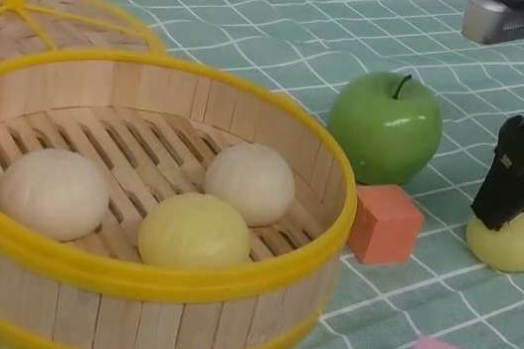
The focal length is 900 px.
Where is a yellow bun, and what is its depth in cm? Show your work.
Pixel: (512, 250)
Endpoints: (509, 223), (513, 272)
Size in the image = √((513 − 509)² + (272 − 223)²) = 49 px
True size ≈ 3.0 cm
Distance from the camera = focal length × true size ÷ size in the image = 900 × 3.0 ÷ 49 = 55.1 cm
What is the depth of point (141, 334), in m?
0.407
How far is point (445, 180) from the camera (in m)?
0.661
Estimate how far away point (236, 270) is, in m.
0.403
